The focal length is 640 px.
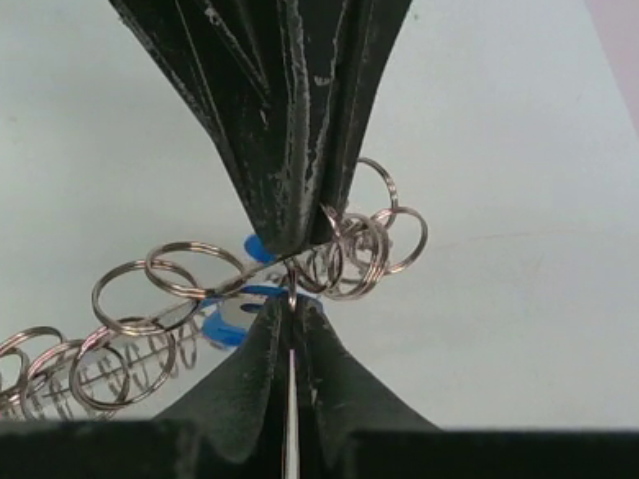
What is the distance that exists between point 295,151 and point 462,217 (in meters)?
0.399

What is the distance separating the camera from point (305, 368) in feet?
0.328

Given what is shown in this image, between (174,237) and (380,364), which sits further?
(380,364)

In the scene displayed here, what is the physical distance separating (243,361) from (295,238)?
0.038 metres

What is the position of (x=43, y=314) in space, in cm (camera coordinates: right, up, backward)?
(-14.4, -3.9, -32.7)

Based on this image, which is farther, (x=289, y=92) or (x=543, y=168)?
(x=543, y=168)

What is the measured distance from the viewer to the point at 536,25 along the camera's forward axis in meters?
0.652

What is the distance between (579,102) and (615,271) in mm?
177

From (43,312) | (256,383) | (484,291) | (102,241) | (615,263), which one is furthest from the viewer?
(615,263)

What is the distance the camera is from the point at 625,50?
0.674m

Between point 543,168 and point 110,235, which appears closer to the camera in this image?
point 110,235

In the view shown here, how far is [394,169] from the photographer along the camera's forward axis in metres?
0.486

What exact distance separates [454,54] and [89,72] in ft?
1.068

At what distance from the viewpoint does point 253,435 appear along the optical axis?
0.240 ft

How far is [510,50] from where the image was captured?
2.019ft

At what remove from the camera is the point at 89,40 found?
0.401 m

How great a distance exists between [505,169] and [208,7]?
18.38 inches

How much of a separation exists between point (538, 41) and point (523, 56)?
3.7 cm

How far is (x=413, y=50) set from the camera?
0.549 m

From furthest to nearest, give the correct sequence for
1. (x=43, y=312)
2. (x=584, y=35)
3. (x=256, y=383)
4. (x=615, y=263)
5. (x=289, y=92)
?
(x=584, y=35)
(x=615, y=263)
(x=43, y=312)
(x=289, y=92)
(x=256, y=383)

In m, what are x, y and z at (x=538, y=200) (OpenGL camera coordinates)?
(0.185, 0.033, -0.550)

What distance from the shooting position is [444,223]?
1.604 feet

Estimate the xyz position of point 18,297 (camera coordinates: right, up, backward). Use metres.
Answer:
(-0.156, -0.030, -0.325)
